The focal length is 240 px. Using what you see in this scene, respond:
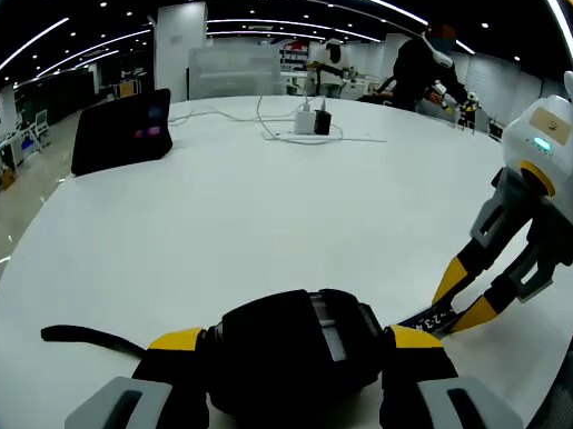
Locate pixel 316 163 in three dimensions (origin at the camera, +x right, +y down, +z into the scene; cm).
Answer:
(4.9, -8.5, 38.4)

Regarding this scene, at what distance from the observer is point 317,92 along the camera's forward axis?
2637 mm

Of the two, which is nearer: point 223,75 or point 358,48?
point 223,75

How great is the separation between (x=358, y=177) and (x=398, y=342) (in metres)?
0.306

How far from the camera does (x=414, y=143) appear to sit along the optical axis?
570 millimetres

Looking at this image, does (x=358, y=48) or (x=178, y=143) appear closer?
(x=178, y=143)

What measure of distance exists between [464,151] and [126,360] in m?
0.951

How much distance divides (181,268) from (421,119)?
47.61 inches

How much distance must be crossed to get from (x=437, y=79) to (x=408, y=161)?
1.049 m

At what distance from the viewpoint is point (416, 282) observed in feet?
0.636

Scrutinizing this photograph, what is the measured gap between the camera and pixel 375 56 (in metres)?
4.828

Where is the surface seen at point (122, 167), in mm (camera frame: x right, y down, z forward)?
(-308, -90, 357)

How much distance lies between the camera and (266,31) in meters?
4.723

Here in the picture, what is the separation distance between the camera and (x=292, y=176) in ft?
1.123

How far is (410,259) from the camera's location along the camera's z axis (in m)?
0.218

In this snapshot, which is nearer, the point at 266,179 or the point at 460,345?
the point at 460,345

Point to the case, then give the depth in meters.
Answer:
(296, 363), 0.074 meters

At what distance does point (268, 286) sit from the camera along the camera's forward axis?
0.188 meters
